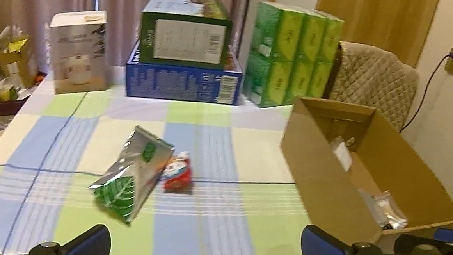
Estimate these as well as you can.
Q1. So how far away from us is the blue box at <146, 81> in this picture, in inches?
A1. around 26.4 inches

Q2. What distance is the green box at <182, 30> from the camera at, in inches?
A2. around 23.7 inches

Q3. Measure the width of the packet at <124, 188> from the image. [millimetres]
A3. around 78 millimetres

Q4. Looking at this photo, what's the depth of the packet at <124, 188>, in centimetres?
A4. around 43.2 centimetres

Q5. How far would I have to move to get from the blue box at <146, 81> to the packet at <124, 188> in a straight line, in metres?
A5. around 0.332 metres

